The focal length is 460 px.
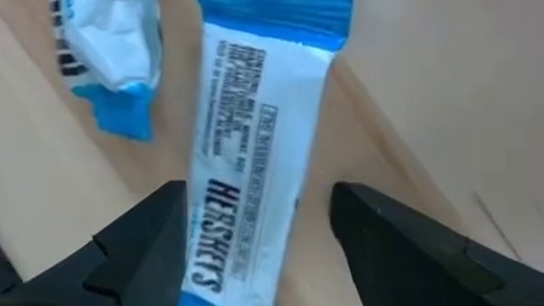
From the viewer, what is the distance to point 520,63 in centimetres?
8.6

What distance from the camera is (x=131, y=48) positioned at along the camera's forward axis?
0.322 ft

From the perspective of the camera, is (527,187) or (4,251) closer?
(527,187)

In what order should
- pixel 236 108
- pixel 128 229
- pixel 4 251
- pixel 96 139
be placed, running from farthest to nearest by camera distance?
pixel 4 251 > pixel 96 139 > pixel 236 108 > pixel 128 229

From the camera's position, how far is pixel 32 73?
0.127 meters

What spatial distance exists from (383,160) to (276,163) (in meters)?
0.023

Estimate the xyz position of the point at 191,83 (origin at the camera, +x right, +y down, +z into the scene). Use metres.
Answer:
(-0.020, -0.017, 0.110)

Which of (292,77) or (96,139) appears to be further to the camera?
(96,139)

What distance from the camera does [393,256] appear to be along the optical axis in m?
0.083

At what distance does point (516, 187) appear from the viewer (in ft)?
0.304

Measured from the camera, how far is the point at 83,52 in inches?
3.77

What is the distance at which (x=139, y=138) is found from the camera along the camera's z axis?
0.107 m

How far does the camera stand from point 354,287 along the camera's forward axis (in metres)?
0.112

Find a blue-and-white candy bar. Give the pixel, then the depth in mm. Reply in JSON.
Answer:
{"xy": [253, 166], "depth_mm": 102}

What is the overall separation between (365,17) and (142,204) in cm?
5.8

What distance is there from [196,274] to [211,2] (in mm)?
67

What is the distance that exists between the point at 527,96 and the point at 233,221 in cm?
6.6

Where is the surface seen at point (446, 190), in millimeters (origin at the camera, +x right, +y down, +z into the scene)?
(35, 7, 97)
